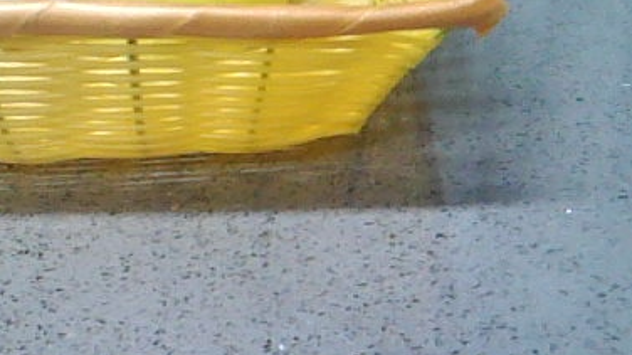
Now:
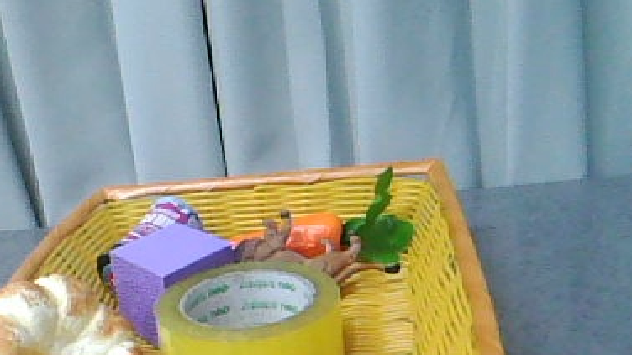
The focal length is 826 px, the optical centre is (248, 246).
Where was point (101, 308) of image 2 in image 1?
out of view
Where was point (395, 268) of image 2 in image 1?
out of view
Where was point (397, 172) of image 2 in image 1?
out of view
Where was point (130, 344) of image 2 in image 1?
out of view
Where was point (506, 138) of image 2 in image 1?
out of view
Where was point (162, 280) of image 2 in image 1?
out of view
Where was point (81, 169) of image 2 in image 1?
out of view
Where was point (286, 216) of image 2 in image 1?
out of view
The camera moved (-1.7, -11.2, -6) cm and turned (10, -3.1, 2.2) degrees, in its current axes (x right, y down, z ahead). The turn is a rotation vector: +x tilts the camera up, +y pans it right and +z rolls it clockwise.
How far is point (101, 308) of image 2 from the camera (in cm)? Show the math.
Match in image 1: out of view, so can't triangulate
Estimated depth ≈ 50.8 cm
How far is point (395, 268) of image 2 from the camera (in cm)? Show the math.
Match in image 1: out of view, so can't triangulate
Estimated depth ≈ 58.2 cm
